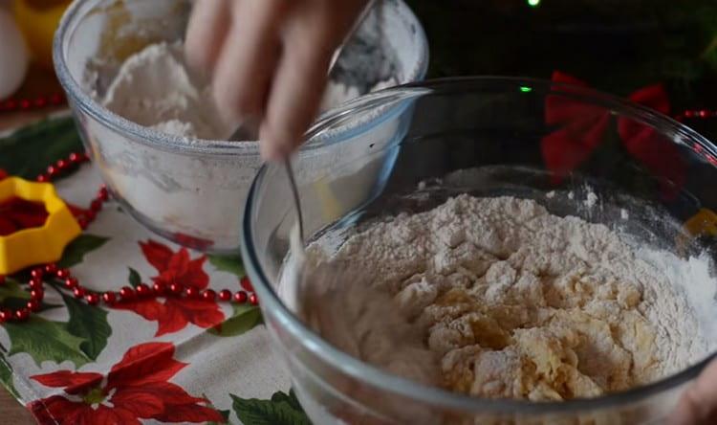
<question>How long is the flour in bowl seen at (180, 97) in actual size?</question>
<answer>16.6 cm</answer>
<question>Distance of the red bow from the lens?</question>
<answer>74.5 cm</answer>
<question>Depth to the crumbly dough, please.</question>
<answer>68.8 cm</answer>
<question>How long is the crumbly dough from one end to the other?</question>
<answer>19.4 cm</answer>
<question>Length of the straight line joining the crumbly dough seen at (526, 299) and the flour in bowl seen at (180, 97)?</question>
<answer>25.5 cm</answer>
